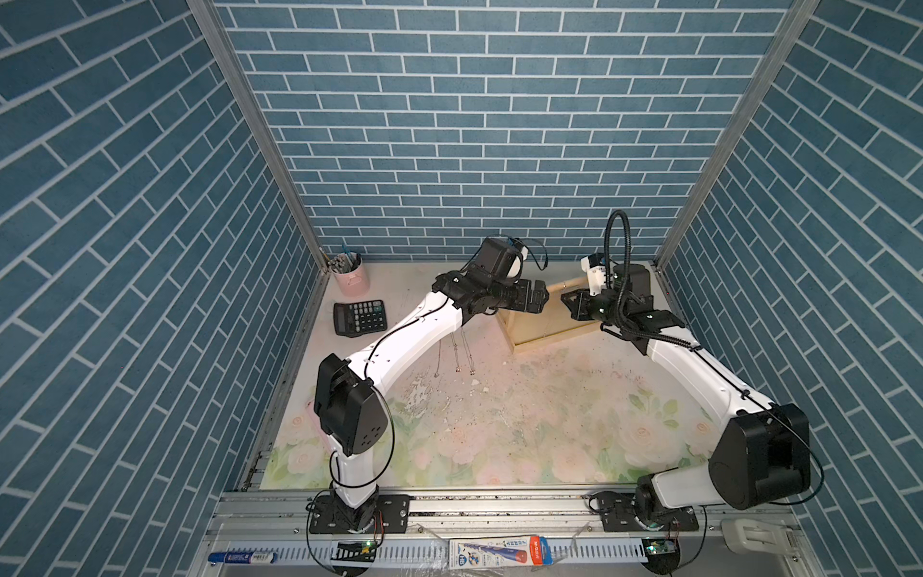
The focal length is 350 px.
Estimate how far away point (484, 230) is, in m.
1.162
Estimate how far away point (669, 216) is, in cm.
112.5
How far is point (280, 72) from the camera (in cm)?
80.8
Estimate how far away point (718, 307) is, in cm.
97.5
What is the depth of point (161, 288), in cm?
62.3
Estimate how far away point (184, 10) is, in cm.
68.7
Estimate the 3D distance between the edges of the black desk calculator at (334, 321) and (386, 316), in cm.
15.0
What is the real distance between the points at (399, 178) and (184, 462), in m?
0.810
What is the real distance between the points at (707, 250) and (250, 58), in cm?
126.4
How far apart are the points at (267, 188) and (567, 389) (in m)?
0.969
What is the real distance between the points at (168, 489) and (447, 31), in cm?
103.8
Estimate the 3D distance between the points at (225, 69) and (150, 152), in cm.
30.8
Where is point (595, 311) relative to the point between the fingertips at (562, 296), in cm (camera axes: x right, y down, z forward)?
4.2, 2.9, -11.5
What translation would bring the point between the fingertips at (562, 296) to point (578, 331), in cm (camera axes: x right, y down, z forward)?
8.5, 10.1, 16.7
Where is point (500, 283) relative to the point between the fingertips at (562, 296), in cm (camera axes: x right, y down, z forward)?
-16.0, -2.7, -17.9
